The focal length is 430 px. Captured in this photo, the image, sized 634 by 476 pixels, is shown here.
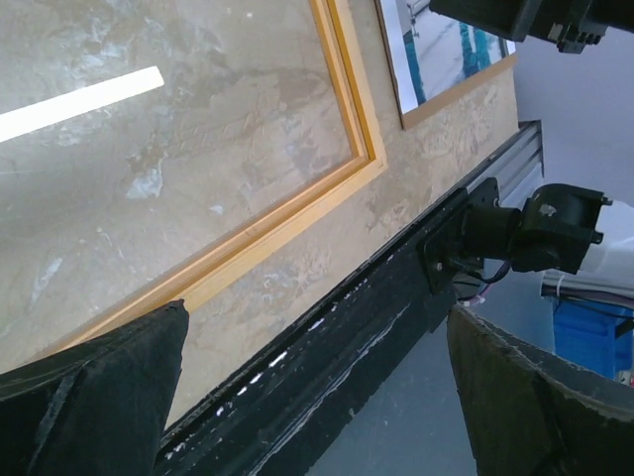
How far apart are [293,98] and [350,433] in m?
0.303

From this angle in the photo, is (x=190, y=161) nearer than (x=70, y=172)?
No

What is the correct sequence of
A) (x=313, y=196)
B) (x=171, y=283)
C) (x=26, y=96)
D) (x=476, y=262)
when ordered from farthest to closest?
(x=476, y=262), (x=313, y=196), (x=171, y=283), (x=26, y=96)

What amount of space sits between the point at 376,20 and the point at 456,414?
48.5 cm

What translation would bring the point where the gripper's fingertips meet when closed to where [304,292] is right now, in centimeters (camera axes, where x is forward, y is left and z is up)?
(19.4, 1.0, -1.8)

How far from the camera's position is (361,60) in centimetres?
35.1

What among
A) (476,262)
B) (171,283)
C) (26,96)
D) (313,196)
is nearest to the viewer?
(26,96)

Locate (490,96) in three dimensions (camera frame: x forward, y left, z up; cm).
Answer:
(55.2, -23.1, 18.8)

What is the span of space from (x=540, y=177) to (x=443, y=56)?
370 millimetres

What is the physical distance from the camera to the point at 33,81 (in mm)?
205

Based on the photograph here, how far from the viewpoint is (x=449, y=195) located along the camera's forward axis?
0.494 meters

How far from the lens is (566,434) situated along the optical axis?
69 millimetres

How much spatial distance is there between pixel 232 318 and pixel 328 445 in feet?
0.551

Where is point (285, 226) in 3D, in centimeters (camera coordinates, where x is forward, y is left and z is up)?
(31.3, 2.2, 0.8)

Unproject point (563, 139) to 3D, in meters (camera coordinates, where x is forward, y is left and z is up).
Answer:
(0.667, -0.400, 0.160)

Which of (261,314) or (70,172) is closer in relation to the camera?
(70,172)

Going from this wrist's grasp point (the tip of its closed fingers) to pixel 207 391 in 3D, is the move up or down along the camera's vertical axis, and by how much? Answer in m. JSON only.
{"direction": "down", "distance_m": 0.077}

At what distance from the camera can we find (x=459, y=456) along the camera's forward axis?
577 mm

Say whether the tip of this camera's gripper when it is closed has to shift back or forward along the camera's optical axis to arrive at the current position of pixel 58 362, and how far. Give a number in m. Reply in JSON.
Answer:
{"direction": "back", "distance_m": 0.056}

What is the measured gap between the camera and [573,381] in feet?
0.257

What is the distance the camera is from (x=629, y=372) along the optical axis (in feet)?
3.014

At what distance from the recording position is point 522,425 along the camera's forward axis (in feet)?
0.279

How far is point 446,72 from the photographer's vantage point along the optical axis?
0.459 m

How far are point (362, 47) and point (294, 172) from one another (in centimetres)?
13.5

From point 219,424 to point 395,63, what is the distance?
0.338 metres

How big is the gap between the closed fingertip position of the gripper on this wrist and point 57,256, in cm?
14.9

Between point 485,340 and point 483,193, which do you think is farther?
point 483,193
